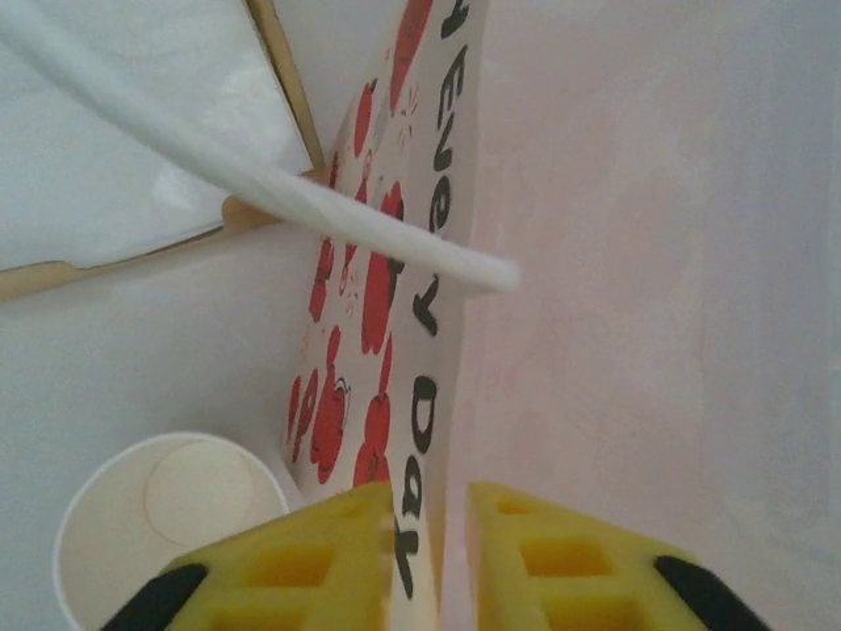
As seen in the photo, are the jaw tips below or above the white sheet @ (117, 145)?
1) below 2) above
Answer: 1
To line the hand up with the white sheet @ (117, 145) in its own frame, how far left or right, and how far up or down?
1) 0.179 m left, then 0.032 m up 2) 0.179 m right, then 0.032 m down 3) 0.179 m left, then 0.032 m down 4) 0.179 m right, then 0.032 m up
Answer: 1
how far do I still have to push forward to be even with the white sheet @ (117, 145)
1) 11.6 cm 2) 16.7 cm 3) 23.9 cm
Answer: 3
